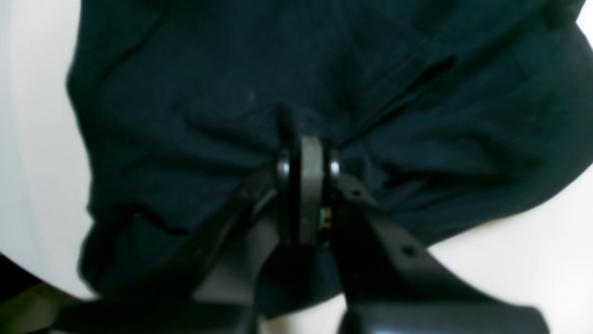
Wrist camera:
Question: What is the depth value of pixel (405, 108)?
a) 9.0 cm b) 14.5 cm
Answer: b

Question: Taking depth into account, what's the distance between pixel (420, 228) and pixel (179, 38)?
a) 18.1 cm b) 8.4 cm
Answer: a

Question: Checking: how far is pixel (65, 256) from my camera right now?
a) 7.8 cm b) 15.5 cm
Answer: b

